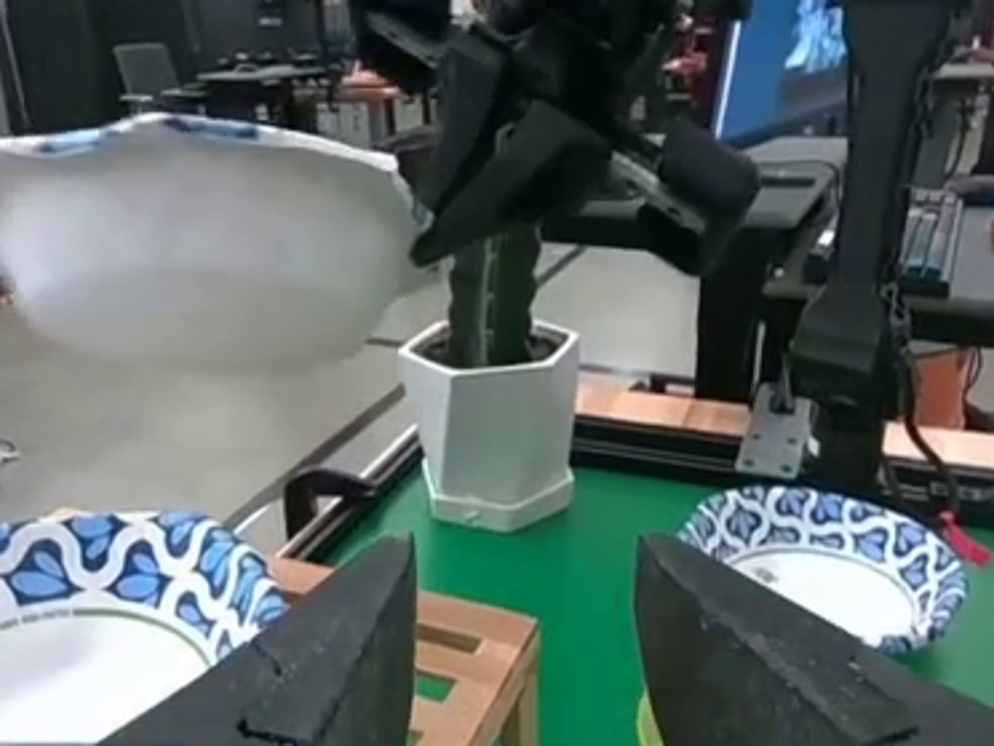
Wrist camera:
the white blue-patterned paper bowl at pixel column 17, row 632 forward offset from the jaw tips along the tool axis: 18.8 centimetres.
the white blue-patterned paper bowl at pixel column 17, row 632 alignment move from the tool axis: 17.8 centimetres to the left / 13.6 centimetres down.
